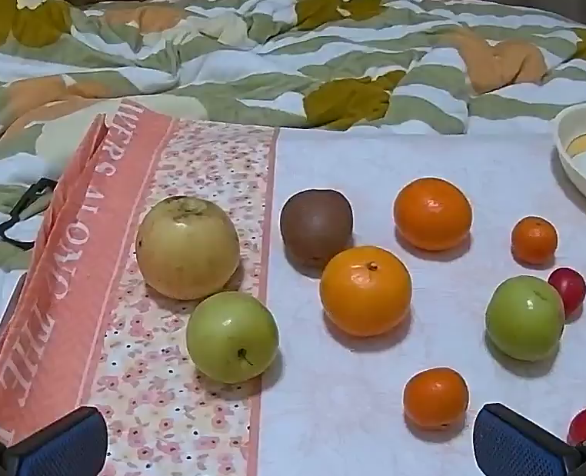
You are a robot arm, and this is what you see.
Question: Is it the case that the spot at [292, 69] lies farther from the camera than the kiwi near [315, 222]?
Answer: Yes

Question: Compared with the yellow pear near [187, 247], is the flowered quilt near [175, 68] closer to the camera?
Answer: No

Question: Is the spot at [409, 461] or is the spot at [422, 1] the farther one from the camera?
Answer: spot at [422, 1]

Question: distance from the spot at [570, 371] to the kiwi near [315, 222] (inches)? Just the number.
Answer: 7.9

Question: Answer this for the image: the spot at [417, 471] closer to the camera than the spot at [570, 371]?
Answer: Yes

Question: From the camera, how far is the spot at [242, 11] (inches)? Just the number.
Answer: 51.2

